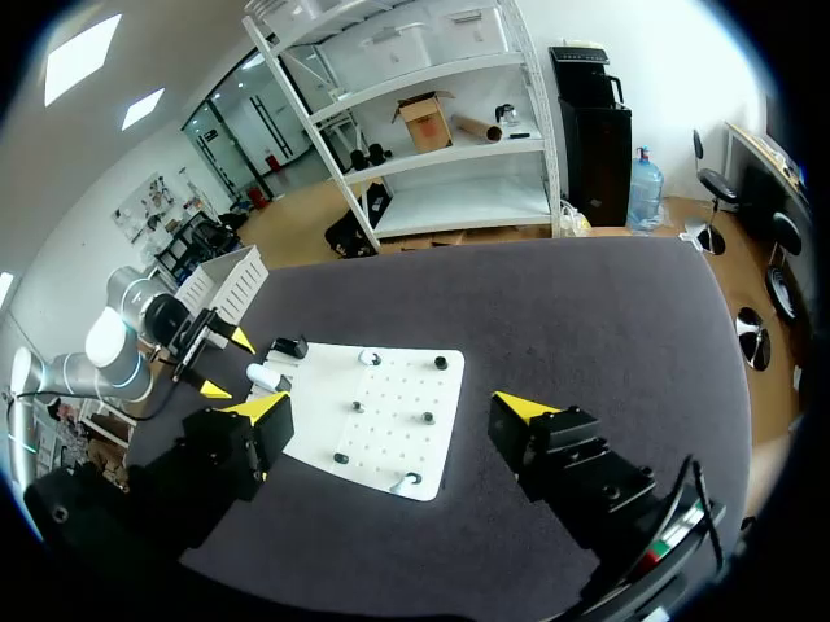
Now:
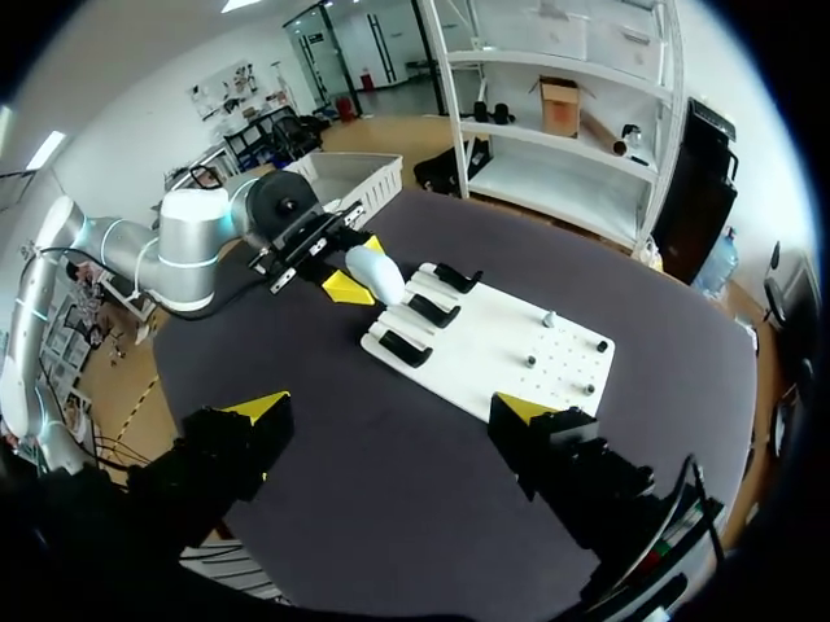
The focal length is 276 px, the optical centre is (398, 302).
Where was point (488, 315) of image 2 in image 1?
[322, 372]
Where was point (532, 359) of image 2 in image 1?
[357, 404]
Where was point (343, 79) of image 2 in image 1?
[246, 168]
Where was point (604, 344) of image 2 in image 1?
[442, 359]
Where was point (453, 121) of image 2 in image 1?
[337, 180]
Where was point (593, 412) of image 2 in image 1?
[444, 441]
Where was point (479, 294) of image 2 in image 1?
[313, 355]
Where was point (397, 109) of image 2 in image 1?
[304, 181]
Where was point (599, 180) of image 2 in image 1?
[498, 174]
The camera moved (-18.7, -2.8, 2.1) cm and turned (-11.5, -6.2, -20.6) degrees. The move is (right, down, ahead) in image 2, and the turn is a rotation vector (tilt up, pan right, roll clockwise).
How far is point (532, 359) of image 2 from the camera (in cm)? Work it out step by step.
Match in image 1: (357, 404)
Lens distortion: too large to triangulate
Estimated depth: about 27.6 cm
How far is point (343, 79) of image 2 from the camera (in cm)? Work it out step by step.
Match in image 1: (246, 168)
Lens distortion: too large to triangulate
Estimated depth: about 326.0 cm
